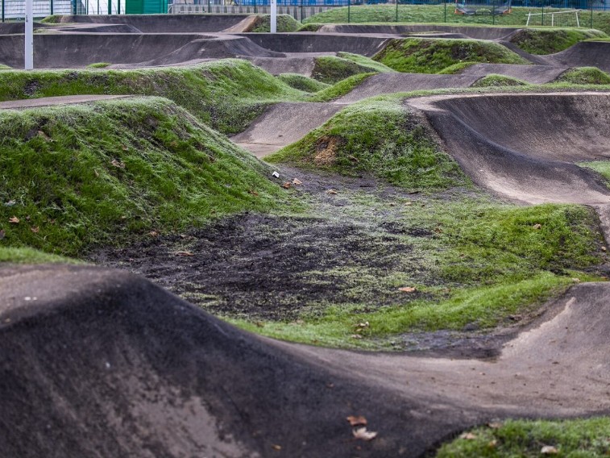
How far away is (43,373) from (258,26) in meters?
42.0

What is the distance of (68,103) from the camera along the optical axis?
536 inches

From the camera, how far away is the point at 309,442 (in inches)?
214

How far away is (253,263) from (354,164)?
598cm

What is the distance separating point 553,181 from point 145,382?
516 inches

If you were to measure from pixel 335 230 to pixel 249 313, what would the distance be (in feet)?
11.9

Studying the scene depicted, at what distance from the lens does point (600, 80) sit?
90.8 ft

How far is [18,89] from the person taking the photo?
18497mm

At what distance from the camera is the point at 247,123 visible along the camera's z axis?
73.0 ft

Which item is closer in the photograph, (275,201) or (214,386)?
(214,386)

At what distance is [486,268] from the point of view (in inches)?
456

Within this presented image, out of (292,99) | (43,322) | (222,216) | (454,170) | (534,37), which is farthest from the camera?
(534,37)

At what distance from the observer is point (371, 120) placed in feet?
57.0

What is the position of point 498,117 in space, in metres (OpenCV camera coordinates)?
(4.88, -2.82, 20.91)

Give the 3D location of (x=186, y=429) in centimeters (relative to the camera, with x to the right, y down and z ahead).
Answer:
(-76, 128, 529)

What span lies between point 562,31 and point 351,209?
3373 centimetres

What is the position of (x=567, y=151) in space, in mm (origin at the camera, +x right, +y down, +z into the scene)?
(6694, -1961, 21097)

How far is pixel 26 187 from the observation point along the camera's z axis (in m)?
11.1

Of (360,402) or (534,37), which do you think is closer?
(360,402)

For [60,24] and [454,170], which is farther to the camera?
[60,24]

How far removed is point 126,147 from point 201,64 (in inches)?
477

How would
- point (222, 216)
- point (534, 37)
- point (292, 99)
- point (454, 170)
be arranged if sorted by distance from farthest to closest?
1. point (534, 37)
2. point (292, 99)
3. point (454, 170)
4. point (222, 216)

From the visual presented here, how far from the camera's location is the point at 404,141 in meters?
16.9
